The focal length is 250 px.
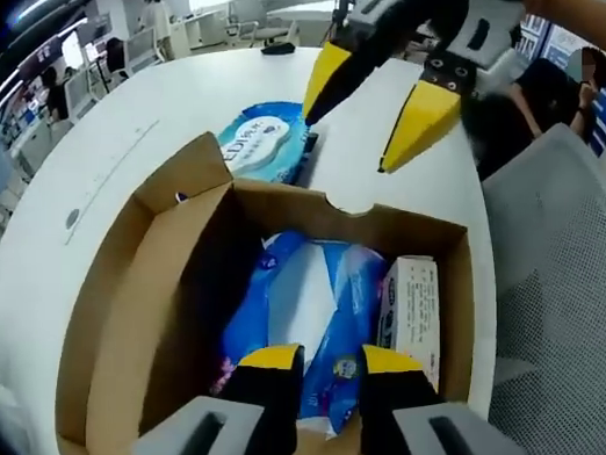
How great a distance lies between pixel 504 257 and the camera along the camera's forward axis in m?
0.213

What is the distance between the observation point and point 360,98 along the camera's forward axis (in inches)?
15.09

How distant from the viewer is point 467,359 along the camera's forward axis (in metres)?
0.089

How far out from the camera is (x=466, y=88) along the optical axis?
0.076m

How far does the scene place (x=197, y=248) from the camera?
5.10 inches

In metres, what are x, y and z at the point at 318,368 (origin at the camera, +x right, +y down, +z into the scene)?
(0.007, 0.076, 0.116)

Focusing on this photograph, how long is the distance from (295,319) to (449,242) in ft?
0.361

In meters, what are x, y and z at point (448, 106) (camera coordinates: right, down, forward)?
(0.059, -0.052, 0.079)

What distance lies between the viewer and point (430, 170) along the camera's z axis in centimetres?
27.6

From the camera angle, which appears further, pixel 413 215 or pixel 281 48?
pixel 281 48

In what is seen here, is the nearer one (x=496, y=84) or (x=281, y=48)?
(x=496, y=84)

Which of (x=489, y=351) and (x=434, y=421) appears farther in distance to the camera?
(x=489, y=351)

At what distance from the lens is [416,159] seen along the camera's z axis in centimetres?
28.8

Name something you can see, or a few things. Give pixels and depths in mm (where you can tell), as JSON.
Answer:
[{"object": "brown shoe box", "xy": [123, 313]}, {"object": "small white carton", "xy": [413, 308], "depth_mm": 125}, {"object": "grey mesh chair", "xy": [576, 313]}]

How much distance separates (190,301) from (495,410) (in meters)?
0.293

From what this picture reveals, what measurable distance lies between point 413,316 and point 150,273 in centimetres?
17.8

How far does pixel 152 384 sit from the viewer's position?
0.088 metres

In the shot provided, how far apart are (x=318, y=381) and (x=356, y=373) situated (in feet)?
0.072
